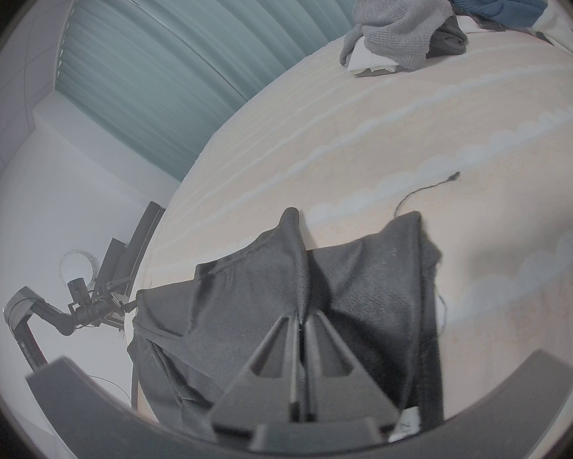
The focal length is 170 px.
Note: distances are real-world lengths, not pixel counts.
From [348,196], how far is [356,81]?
21.6 centimetres

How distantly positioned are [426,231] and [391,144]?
7.7 cm

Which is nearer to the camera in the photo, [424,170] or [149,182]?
[424,170]

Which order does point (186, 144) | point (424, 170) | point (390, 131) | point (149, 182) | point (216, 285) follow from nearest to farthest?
point (424, 170), point (390, 131), point (216, 285), point (186, 144), point (149, 182)

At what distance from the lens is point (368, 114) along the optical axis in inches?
5.60

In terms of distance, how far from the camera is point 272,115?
0.36 m

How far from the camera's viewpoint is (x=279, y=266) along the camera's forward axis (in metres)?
0.12

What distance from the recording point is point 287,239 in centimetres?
12.5

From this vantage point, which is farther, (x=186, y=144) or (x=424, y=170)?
(x=186, y=144)

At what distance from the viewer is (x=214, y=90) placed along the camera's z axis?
111.0 cm

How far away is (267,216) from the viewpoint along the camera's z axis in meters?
0.17

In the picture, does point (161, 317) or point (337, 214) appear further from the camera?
point (161, 317)

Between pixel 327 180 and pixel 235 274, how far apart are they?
0.12 meters

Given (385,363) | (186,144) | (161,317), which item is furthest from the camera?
(186,144)

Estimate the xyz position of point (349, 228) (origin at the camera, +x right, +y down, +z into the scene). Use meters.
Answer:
(0.041, -0.001, 0.107)

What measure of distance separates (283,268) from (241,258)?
0.184 feet

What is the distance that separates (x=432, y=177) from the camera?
8.1cm

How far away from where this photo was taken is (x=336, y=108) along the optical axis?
0.19m

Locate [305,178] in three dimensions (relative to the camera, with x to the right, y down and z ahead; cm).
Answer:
(1.8, -4.9, 16.1)

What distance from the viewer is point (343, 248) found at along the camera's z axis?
0.305 feet

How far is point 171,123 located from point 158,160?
2.242ft

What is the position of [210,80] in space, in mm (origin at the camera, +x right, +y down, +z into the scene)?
(-634, -1176, 1034)

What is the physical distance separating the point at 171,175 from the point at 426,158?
271.8 centimetres
